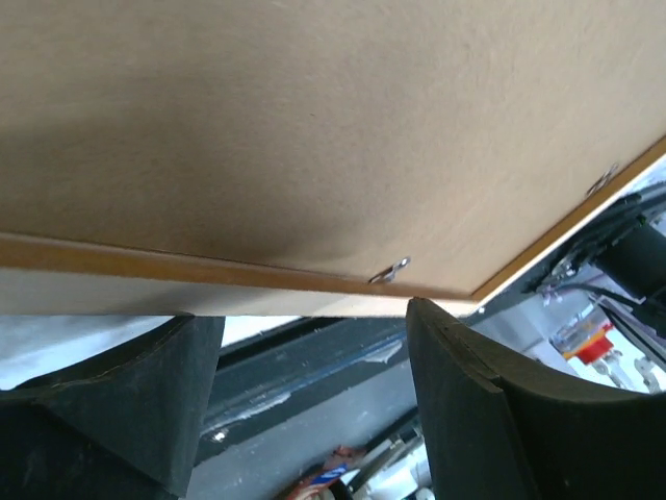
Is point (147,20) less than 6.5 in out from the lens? Yes.
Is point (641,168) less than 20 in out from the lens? Yes.
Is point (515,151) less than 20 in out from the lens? Yes.
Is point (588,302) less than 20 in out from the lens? No.
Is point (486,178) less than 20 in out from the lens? Yes.
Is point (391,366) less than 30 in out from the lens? Yes.
